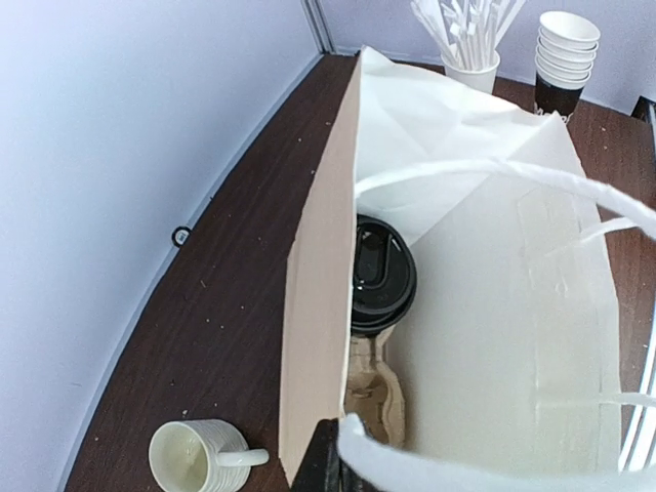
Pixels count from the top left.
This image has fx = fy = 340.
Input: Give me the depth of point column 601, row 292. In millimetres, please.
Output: 138 millimetres, roughly.
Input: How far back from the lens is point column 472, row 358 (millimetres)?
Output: Roughly 219 millimetres from the viewpoint.
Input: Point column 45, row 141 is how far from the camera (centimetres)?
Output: Roughly 31.7 centimetres.
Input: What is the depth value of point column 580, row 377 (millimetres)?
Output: Around 134 millimetres.
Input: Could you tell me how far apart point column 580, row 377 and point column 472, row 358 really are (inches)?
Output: Around 3.6 inches, point to point.
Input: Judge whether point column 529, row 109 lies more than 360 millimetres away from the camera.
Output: yes
